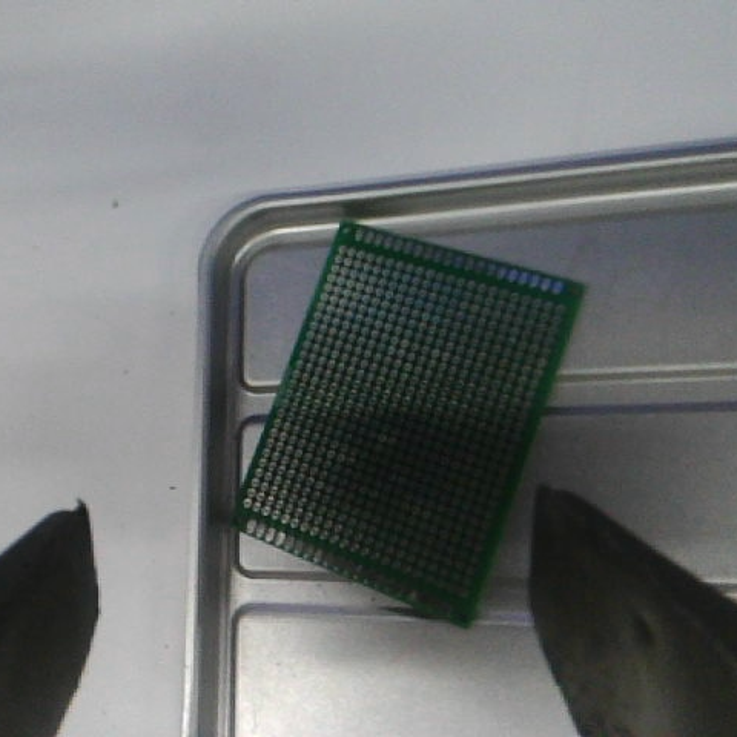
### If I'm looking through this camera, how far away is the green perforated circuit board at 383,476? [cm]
17.7 cm

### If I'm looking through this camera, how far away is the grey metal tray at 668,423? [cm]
16.5 cm

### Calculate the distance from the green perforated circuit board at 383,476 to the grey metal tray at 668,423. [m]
0.063 m

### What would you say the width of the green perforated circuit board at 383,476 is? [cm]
6.0 cm

